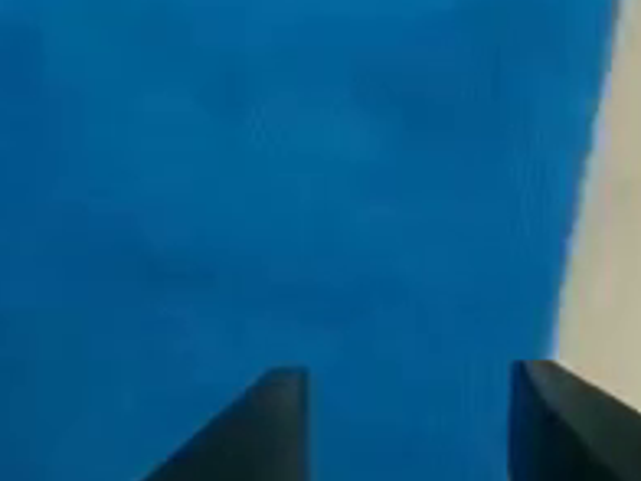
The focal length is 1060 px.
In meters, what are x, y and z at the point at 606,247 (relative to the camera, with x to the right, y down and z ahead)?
(0.052, 0.001, 0.192)

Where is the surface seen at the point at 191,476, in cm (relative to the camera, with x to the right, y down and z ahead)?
(-1.0, 1.7, 7.9)

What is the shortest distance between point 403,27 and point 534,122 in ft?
0.100

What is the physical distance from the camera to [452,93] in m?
0.195

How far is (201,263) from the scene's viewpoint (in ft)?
0.565

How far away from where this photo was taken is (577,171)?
0.619ft

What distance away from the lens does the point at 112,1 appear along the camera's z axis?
19.1 centimetres

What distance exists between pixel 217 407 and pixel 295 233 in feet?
0.108

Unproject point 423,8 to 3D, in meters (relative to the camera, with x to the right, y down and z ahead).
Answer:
(0.019, -0.044, 0.201)

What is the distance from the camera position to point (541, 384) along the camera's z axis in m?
0.100

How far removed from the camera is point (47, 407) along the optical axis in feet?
0.517

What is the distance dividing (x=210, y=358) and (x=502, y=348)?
0.158 feet

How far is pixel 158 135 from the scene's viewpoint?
0.181 metres

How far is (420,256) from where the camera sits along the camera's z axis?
18.0 cm

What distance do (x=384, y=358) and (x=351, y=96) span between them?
1.96 inches

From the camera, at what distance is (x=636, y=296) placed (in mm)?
189

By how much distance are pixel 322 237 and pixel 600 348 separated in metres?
0.052
